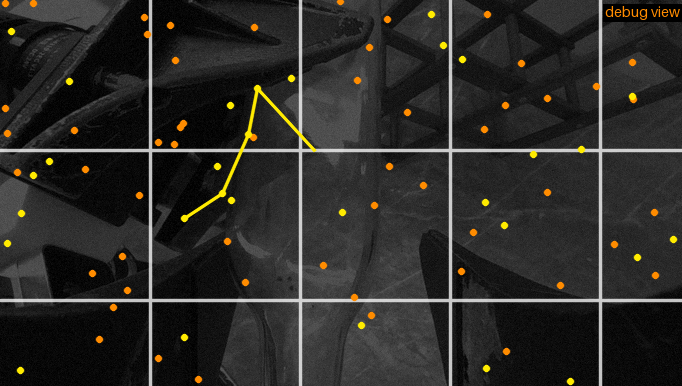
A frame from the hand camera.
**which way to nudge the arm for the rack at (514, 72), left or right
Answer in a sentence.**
Horizontally, the rack at (514, 72) is offset from the gripper to the right.

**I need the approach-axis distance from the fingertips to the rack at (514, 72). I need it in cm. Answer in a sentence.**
The axial distance from the jaws to the rack at (514, 72) is 26.4 cm.

